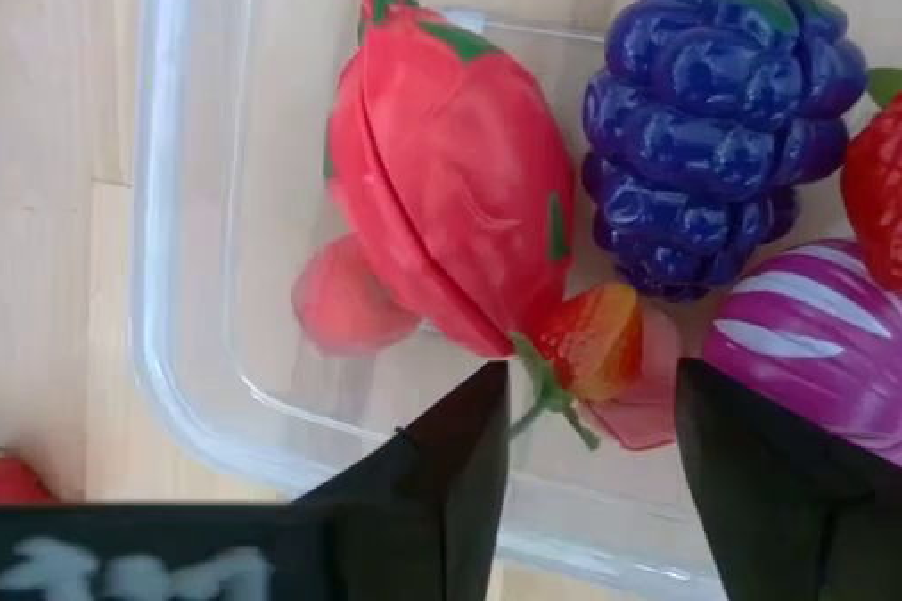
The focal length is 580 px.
[request] Give the two-axis move, ignoring depth, that centers the gripper on the small strawberry @ (590,337). I need it in cm. Round it. Answer in JSON. Positive means right and up.
[reply] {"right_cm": 0, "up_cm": 1}
[request] What planar move lines the claw up with the big red fruit @ (444,177), no forward motion in cm? Round it. Answer in JSON. Count right and up as positive.
[reply] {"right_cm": -3, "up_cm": 4}
